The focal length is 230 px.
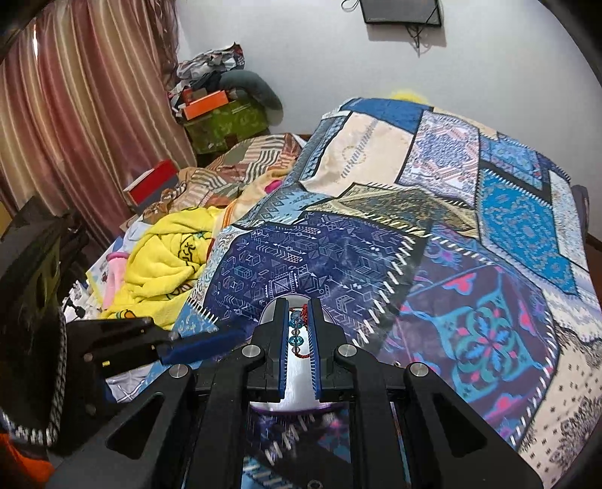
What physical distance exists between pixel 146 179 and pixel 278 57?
110.9 cm

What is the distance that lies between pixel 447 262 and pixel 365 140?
1.263 ft

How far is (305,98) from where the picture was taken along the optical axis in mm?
1293

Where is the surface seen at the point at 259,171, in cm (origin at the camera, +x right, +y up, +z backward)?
(-13.2, 29.6, -84.6)

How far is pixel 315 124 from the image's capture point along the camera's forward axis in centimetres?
140.8

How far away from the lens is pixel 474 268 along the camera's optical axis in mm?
176

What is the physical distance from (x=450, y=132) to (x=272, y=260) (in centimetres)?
54.8

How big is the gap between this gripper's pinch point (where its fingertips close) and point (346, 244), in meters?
0.117

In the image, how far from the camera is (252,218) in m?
0.366

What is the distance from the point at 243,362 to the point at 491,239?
343mm

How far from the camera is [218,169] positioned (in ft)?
3.148

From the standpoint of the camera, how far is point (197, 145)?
4.869 feet

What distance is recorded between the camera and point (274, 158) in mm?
886

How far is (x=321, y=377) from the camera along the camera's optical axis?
6.9 centimetres

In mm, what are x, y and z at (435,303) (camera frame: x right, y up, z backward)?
(123, -47, -171)

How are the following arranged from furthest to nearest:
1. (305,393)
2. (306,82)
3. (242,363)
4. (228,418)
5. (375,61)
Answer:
(306,82)
(375,61)
(305,393)
(242,363)
(228,418)

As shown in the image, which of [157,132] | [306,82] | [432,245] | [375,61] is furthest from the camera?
[157,132]

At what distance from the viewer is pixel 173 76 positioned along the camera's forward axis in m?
1.341

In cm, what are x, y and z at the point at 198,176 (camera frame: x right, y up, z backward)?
(-37.8, 28.9, -83.8)

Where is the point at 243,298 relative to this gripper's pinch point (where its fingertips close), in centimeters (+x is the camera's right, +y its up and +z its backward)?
(-5.2, -1.3, -9.7)

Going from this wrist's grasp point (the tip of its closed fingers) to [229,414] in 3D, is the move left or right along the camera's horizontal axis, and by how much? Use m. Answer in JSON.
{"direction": "left", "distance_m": 0.018}

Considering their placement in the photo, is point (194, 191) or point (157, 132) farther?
point (157, 132)

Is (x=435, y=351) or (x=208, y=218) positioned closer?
(x=435, y=351)

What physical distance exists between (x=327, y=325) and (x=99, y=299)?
818 millimetres

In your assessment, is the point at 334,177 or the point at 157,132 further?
the point at 157,132

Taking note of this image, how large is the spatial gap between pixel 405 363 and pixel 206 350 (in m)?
0.152

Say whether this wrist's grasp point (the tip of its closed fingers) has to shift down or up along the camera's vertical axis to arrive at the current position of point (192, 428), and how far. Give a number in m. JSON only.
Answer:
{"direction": "down", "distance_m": 0.021}
